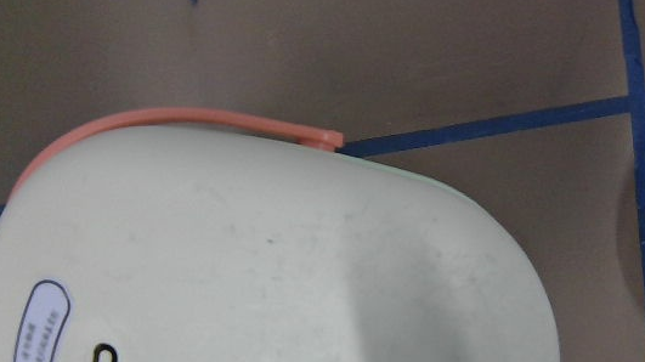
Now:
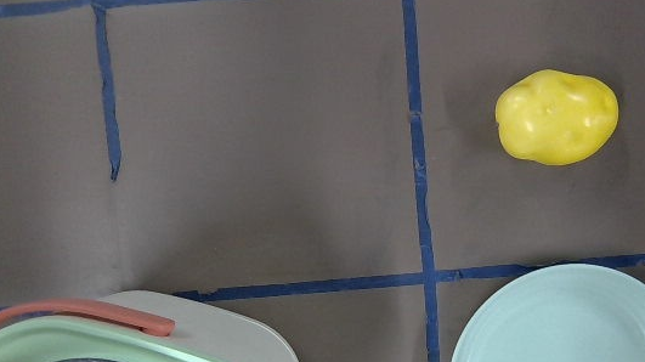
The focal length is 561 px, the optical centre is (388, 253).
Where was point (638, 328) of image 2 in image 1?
out of view
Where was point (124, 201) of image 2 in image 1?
[211, 29]
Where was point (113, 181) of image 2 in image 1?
[193, 2]
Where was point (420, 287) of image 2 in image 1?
[626, 117]
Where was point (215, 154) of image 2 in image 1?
out of view
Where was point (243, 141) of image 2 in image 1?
out of view
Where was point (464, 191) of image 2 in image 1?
out of view
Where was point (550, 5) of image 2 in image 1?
out of view
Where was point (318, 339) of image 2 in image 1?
[487, 202]
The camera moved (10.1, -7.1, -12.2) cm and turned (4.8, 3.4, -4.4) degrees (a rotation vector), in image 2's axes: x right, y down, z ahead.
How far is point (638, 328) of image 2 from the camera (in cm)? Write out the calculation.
Same point in image 1: out of view, so can't triangulate
Depth by eye ~ 47.1 cm
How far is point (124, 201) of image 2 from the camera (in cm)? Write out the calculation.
Same point in image 1: (211, 29)
Lens distortion: small
With the camera's turn undone = (211, 29) rotated by (-4.8, -3.4, 4.4) degrees = (196, 64)
Parallax in y = 64 - 201 = -137 px
Pixels from centre = 64 - 253 = -189 px
Depth = (focal length * move down - pixels from centre * move ahead) / parallax = (561 * (-7.1) - (-189) * (-12.2)) / (-137) = (-3983.1 - 2305.8) / (-137) = -6288.9 / (-137) = 45.9 cm
